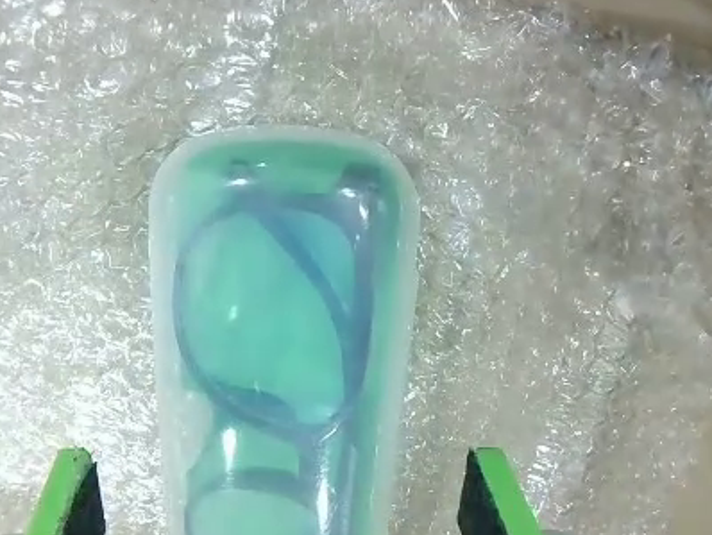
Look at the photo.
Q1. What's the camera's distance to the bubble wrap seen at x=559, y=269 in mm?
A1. 170 mm

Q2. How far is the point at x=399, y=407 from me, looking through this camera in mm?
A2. 165 mm

